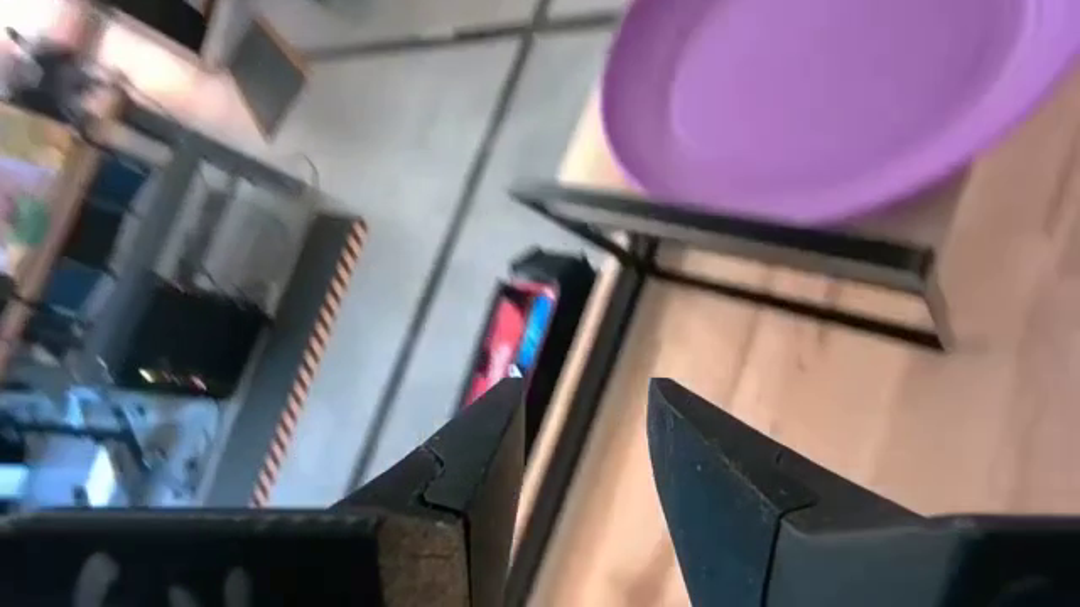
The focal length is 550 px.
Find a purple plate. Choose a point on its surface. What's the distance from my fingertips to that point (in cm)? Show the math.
Where the fingertips would meet: pixel (593, 404), depth ≈ 11.0 cm
Purple plate: pixel (800, 108), depth ≈ 24.5 cm
Ahead = object depth - fingertip depth = 24.5 - 11.0 = 13.5 cm
Right of the fingertips ≈ 10.6 cm
Down from the fingertips ≈ -10.9 cm
Straight-line distance = √(ahead² + right² + down²) = √(13.5² + 10.6² + (-10.9)²) = 20.3 cm
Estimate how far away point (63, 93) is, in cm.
228.7
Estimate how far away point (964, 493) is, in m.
0.29
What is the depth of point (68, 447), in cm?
306.2
